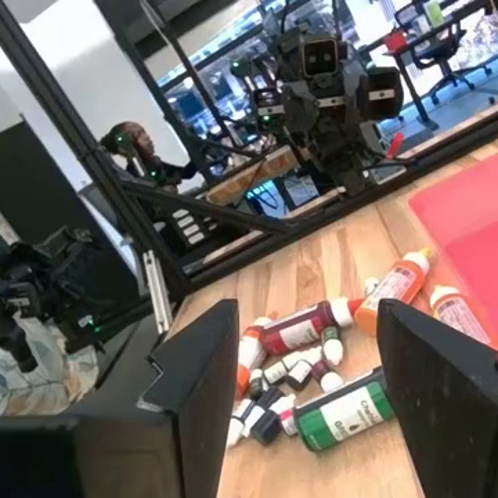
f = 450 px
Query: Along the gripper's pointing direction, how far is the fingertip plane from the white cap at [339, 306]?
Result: About 30.2cm.
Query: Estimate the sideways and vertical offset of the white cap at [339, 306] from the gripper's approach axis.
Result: Shift 5.3cm right and 15.5cm down.
